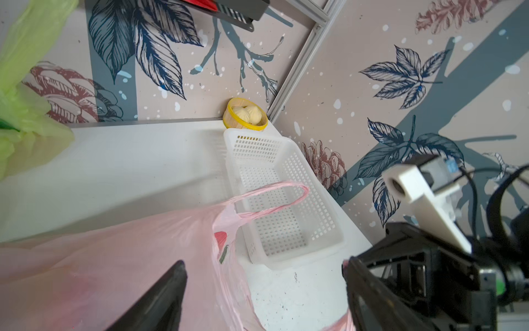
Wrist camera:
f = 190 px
how far the white basket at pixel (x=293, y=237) from gripper fingers
I need it in m.
~0.445 meters

Give the horizontal offset in the image from the fingertips to the bag at pixel (x=46, y=138). I need it in m.
0.297 meters left

Moving forward 0.09 meters along where it's aimed, does the hand stay short of the bag at pixel (x=46, y=138)? (yes/no)
Yes

